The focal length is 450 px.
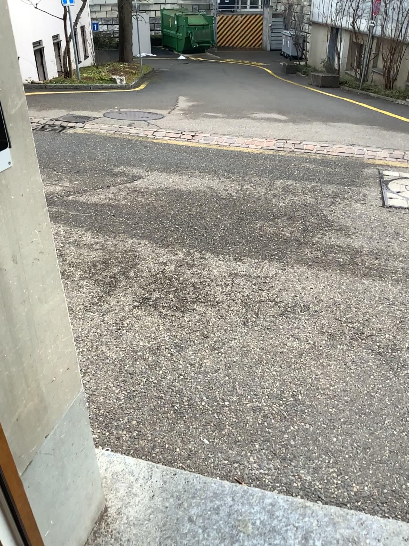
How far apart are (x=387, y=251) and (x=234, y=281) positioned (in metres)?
1.28

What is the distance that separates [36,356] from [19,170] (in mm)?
405

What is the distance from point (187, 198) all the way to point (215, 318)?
73.3 inches

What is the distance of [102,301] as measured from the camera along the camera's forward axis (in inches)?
108

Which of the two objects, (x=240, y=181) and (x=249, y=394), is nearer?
(x=249, y=394)

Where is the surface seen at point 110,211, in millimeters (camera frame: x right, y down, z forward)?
(-802, -483, 3912)

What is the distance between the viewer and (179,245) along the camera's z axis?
341cm

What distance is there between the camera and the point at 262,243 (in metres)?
3.49

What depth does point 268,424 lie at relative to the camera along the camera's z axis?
197cm

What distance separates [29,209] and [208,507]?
3.77 feet

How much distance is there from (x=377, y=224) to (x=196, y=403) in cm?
256

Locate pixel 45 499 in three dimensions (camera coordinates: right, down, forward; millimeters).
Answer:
(-391, 570, 1114)

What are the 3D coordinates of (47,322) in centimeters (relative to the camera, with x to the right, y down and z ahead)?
(-35, 12, 102)

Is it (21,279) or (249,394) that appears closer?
(21,279)

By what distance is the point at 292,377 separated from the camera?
2.23 meters

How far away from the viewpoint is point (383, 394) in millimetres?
2146

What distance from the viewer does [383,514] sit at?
1.61m

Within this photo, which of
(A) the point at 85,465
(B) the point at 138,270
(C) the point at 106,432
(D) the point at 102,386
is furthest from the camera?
(B) the point at 138,270

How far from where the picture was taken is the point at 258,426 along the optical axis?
1.96 meters

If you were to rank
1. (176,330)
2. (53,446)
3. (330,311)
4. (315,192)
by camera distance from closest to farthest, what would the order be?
1. (53,446)
2. (176,330)
3. (330,311)
4. (315,192)

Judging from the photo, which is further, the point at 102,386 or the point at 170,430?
the point at 102,386

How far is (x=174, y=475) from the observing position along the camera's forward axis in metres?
1.61

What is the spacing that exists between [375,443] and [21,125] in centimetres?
180
